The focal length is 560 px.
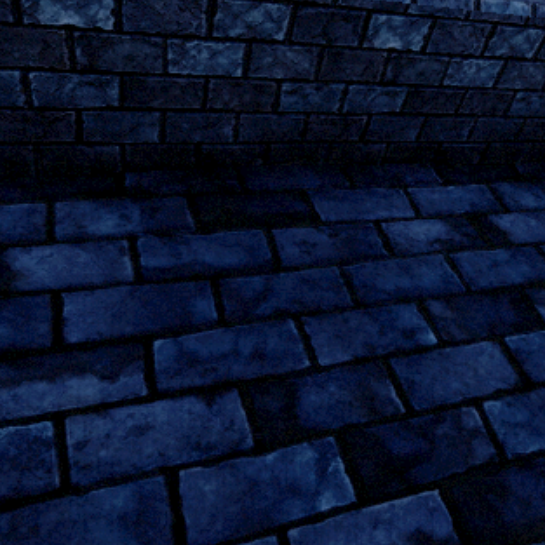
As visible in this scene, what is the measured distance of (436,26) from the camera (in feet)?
9.05

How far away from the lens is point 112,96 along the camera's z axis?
261 centimetres

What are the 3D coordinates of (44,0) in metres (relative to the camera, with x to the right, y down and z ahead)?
(-0.87, -1.05, 2.25)

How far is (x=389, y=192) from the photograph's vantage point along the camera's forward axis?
10.5ft

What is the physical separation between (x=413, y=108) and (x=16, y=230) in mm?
2134

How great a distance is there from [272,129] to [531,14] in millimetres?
1519

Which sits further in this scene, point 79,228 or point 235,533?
point 79,228

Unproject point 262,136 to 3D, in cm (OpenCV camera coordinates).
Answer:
(-4, -73, 299)

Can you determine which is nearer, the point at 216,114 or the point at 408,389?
the point at 408,389

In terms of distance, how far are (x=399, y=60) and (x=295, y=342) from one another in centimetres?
159

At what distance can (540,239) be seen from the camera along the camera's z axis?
10.4 feet

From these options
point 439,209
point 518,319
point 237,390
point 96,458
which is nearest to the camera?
point 96,458

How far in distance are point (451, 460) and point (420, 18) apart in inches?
81.8

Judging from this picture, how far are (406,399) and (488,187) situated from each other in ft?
5.83

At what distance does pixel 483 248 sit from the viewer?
2986mm

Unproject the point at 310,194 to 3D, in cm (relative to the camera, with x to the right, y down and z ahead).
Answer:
(23, -43, 307)

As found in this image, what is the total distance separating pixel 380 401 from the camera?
2.24 metres

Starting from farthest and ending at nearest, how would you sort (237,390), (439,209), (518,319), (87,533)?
(439,209) > (518,319) > (237,390) > (87,533)

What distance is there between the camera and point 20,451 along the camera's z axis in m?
1.89

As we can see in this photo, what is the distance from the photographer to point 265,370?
2249mm

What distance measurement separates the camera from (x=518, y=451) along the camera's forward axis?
216 cm

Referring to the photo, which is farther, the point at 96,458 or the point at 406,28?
the point at 406,28

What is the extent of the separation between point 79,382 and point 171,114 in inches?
53.3
